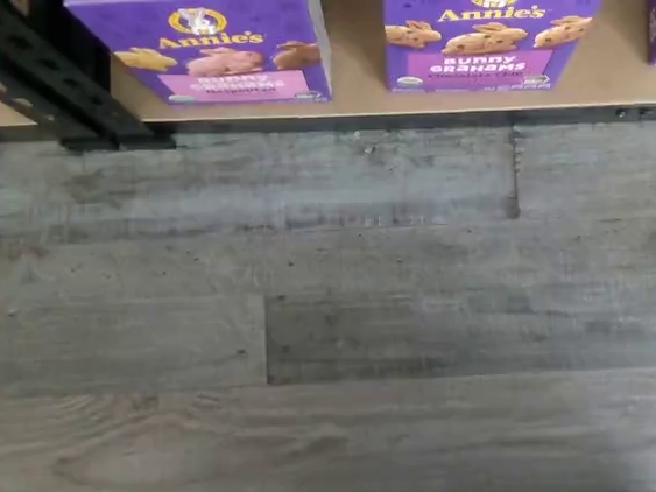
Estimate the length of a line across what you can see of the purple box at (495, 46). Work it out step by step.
Real size ≈ 13.4 cm
Opposite edges: (387, 46), (575, 46)
Size in pixels = 575 - 387 = 188 px
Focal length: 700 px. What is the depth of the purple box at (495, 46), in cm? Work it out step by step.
Distance = focal length × real size / size in pixels = 700 × 13.4 / 188 = 49.9 cm
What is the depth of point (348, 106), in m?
0.598
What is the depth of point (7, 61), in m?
0.475
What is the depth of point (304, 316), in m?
0.652
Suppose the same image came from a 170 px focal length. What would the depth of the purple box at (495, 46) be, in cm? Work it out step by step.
Distance = focal length × real size / size in pixels = 170 × 13.4 / 188 = 12.1 cm
